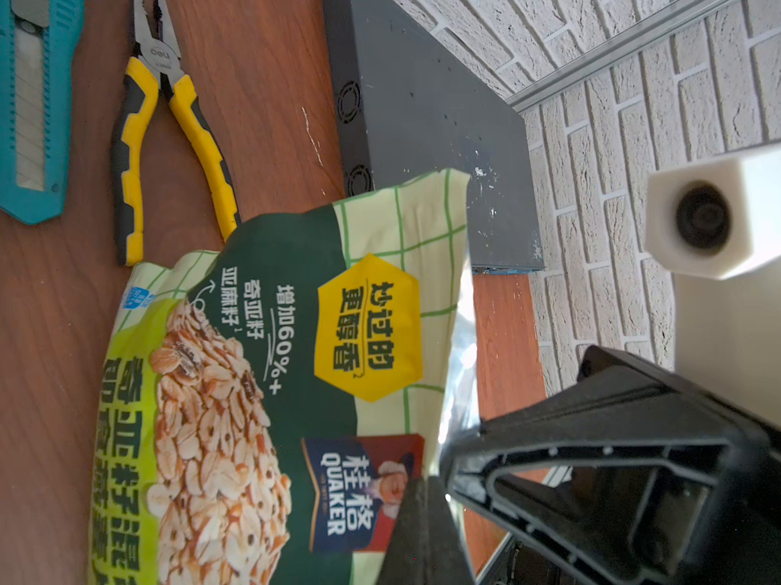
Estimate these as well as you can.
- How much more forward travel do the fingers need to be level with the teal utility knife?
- The gripper's remaining advance to be level with the teal utility knife is 16.4 cm.
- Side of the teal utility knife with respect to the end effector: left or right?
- For alignment with the teal utility knife, the direction of travel is left.
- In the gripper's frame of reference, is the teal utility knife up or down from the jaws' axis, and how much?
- In the wrist view, the vertical jog that puts the tool tip in line with the teal utility knife is 13.2 cm up.
